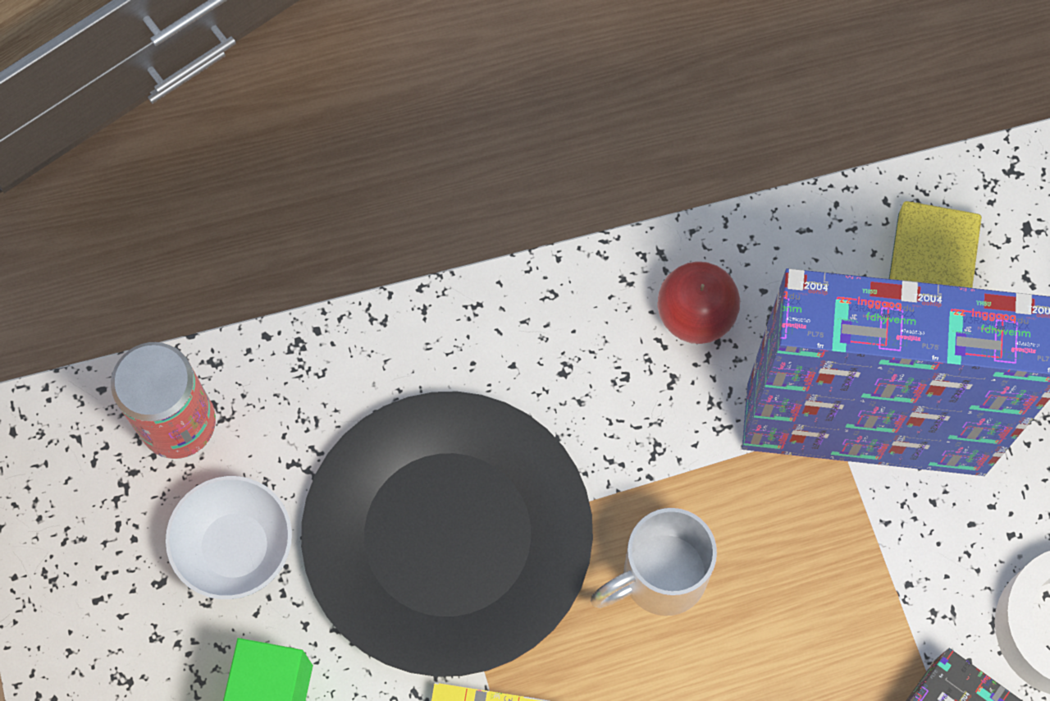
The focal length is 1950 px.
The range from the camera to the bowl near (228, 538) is 5 ft.
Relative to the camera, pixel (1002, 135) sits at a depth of 6 ft.
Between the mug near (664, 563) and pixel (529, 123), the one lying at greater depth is pixel (529, 123).
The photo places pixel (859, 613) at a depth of 5 ft.
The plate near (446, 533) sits 5 ft from the camera.
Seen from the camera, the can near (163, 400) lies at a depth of 5 ft.
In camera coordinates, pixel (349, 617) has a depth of 5 ft.
